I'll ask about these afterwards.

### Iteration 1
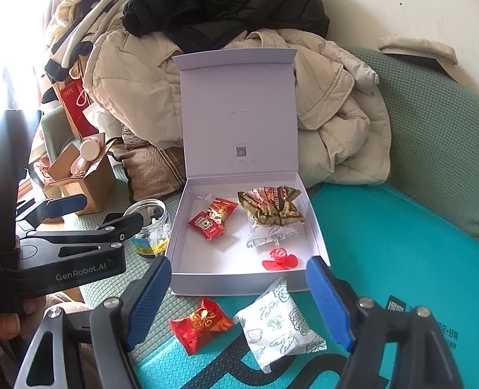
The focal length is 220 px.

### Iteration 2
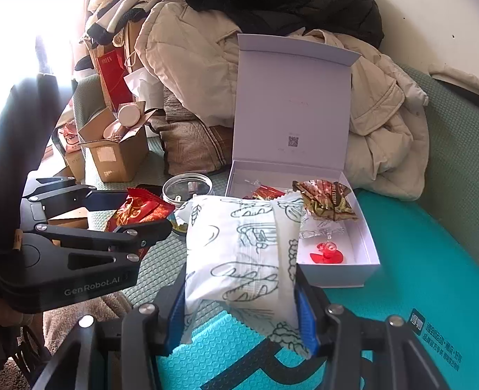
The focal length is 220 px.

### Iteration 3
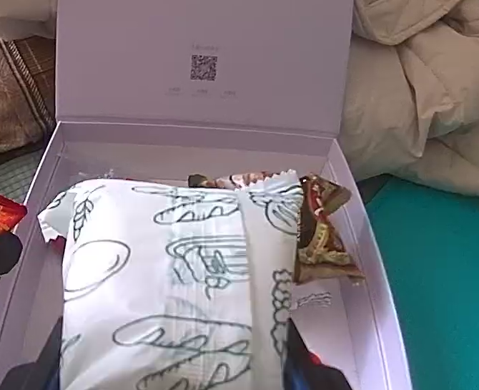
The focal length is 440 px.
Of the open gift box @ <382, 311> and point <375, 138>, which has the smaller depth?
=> open gift box @ <382, 311>
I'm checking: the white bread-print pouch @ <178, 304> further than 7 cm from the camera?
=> yes
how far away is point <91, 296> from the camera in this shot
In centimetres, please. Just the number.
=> 9.8
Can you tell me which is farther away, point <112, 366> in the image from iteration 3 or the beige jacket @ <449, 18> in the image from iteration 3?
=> beige jacket @ <449, 18> in the image from iteration 3
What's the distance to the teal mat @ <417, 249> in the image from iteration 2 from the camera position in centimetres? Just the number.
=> 31.6
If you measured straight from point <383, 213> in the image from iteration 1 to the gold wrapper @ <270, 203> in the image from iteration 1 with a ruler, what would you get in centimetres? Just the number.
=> 27.6
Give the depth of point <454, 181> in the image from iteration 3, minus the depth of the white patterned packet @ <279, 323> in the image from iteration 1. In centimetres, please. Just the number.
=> 17.9
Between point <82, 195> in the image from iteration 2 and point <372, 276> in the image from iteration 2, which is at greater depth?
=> point <372, 276> in the image from iteration 2
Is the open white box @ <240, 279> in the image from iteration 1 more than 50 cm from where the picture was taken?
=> no
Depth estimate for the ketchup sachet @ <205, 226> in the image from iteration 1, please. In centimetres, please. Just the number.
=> 37.5
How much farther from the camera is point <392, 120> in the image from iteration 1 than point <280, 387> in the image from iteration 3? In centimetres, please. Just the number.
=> 32.3
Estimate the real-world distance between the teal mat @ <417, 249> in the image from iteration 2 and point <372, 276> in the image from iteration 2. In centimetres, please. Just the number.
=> 15.5
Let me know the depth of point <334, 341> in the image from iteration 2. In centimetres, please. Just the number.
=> 5.7
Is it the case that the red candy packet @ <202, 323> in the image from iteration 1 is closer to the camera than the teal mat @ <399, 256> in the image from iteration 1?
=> yes
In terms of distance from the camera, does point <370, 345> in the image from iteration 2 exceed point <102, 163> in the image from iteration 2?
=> no
